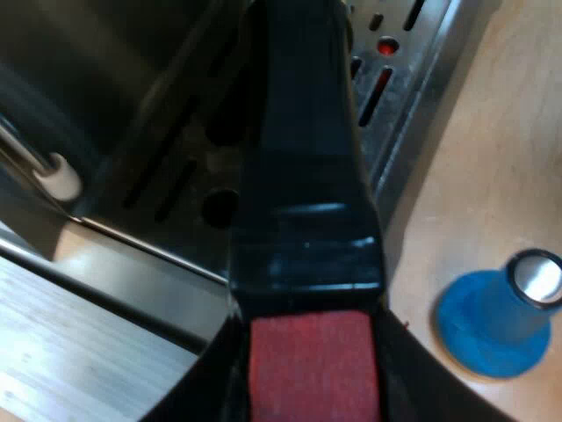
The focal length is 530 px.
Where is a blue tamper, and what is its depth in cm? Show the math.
Pixel: (496, 321)
Endpoints: (488, 271), (527, 370)
Apparent size = √((527 − 488)² + (370 − 271)²) = 106 px
Physical size ≈ 4.7 cm
Depth = focal length × physical size / apparent size = 530 × 4.7 / 106 = 23.5 cm
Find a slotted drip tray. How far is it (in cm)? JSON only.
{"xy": [404, 79], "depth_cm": 25.3}
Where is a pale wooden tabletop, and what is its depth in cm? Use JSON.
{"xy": [492, 176], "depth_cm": 29.3}
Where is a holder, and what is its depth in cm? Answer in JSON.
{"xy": [303, 176], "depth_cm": 9.4}
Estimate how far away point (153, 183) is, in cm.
23.6
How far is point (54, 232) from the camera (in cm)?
22.6
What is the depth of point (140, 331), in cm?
21.4
